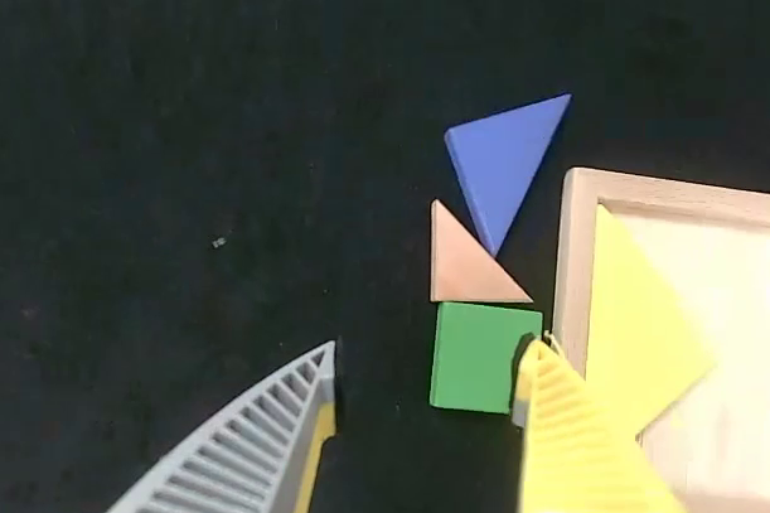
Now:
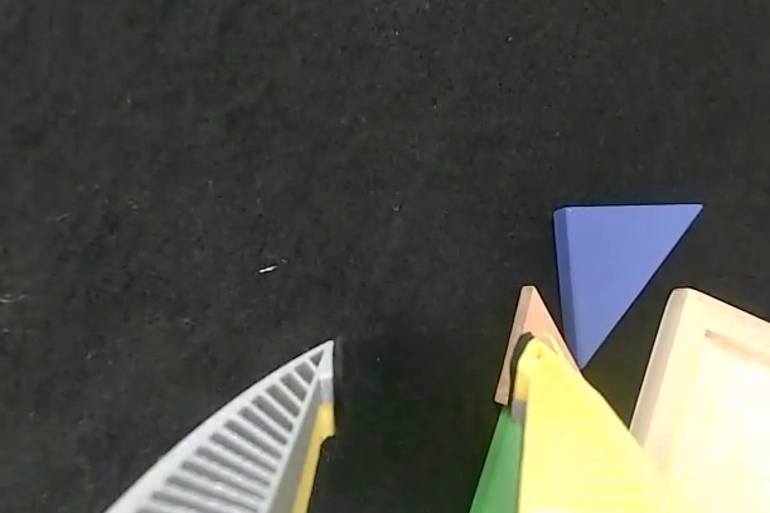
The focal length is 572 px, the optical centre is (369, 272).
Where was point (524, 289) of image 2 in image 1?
[432, 205]
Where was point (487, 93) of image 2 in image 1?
[364, 50]
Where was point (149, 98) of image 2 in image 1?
[91, 130]
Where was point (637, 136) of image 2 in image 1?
[503, 50]
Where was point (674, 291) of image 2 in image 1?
[567, 173]
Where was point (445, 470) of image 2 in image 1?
[402, 363]
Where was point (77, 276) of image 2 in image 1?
[74, 282]
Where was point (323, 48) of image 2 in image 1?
[217, 51]
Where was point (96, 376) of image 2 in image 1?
[109, 353]
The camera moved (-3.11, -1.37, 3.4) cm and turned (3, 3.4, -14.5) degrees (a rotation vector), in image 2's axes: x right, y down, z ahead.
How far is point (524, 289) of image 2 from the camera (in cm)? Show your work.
Same point in image 1: (432, 205)
Lens distortion: small
With the camera's turn undone = (432, 205) rotated by (-3, -3.4, 14.5) degrees = (409, 249)
Disparity in x = 409 - 524 = -115 px
Pixels from centre = 409 - 369 = 40 px
Depth = (focal length * move right - pixels from centre * move ahead) / disparity = (572 * (-3.11) - 40 * 3.4) / (-115) = (-1778.92 - 136) / (-115) = -1914.92 / (-115) = 16.7 cm
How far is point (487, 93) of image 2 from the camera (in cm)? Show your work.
Same point in image 1: (364, 50)
Lens distortion: small
With the camera's turn undone = (364, 50) rotated by (-3, -3.4, 14.5) degrees = (382, 85)
Disparity in x = 382 - 487 = -105 px
Pixels from centre = 382 - 369 = 13 px
Depth = (focal length * move right - pixels from centre * move ahead) / disparity = (572 * (-3.11) - 13 * 3.4) / (-105) = (-1778.92 - 44.2) / (-105) = -1823.12 / (-105) = 17.4 cm
